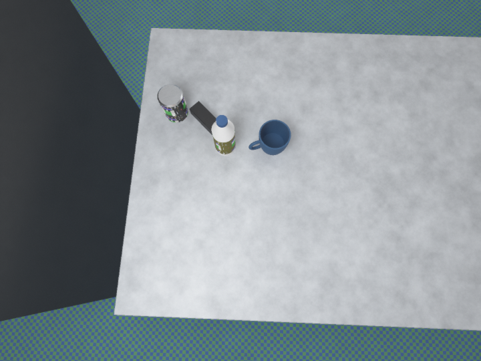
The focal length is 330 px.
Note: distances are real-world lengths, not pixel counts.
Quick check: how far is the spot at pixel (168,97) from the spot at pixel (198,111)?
10.9 centimetres
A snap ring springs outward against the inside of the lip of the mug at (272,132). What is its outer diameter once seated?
8.4 centimetres
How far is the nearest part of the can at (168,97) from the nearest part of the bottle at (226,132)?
12.6 centimetres
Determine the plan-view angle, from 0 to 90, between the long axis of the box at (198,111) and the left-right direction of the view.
47°
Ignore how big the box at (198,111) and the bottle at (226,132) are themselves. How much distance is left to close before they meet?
2.1 centimetres
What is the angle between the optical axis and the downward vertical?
15°
